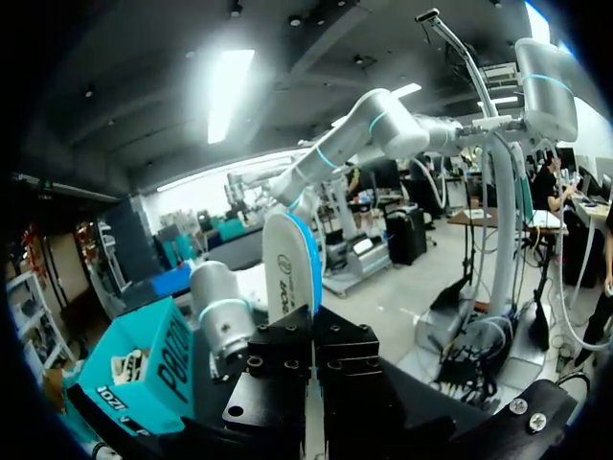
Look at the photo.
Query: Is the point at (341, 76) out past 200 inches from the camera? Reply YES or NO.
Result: NO
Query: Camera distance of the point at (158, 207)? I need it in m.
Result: 4.087 metres
